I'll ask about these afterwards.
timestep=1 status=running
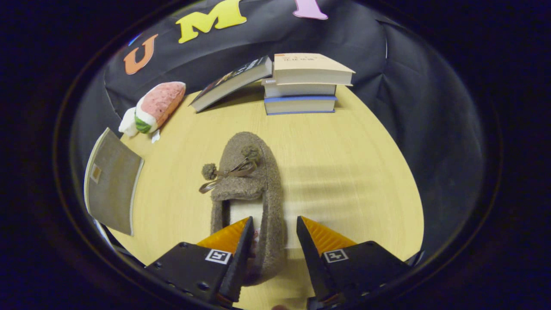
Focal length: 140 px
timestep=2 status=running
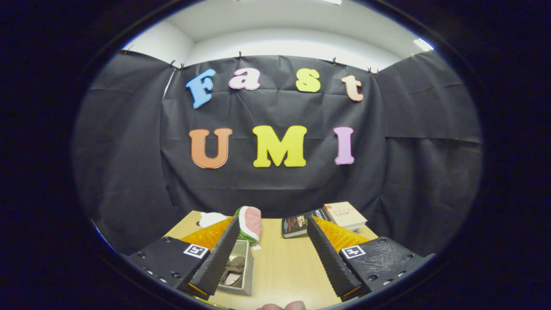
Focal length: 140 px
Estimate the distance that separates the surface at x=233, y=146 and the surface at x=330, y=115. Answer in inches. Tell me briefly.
About 28.5 in.

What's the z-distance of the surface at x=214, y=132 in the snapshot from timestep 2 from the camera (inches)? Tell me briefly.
The camera is 34.0 in from the surface at x=214, y=132 in the snapshot from timestep 2.

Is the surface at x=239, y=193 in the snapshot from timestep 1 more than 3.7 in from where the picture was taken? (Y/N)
Y

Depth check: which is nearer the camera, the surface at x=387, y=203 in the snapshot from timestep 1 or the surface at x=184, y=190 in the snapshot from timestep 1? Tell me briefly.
The surface at x=387, y=203 in the snapshot from timestep 1 is nearer the lens.

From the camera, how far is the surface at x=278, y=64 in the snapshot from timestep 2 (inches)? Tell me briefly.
I'd estimate 33.0 in.

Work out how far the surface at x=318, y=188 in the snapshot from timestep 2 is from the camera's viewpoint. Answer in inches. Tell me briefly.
Roughly 36.3 in.

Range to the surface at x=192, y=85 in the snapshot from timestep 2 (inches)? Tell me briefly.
I'd say 31.9 in.

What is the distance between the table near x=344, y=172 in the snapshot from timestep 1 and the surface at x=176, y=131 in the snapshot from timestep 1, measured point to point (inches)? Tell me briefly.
17.2 in or so.

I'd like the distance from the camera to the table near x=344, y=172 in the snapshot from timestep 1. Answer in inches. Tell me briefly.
Its depth is about 7.6 in.

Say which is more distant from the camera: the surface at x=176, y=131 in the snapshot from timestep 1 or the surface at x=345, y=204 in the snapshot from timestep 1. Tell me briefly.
the surface at x=176, y=131 in the snapshot from timestep 1

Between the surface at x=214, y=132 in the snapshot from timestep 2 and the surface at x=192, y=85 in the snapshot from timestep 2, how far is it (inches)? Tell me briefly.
Looks like 21.9 in.

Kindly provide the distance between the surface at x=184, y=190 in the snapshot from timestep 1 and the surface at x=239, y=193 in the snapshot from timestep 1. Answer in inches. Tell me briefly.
It comes to 5.6 in.

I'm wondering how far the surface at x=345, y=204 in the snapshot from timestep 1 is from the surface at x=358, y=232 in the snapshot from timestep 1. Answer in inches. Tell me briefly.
Roughly 2.0 in in a straight line.

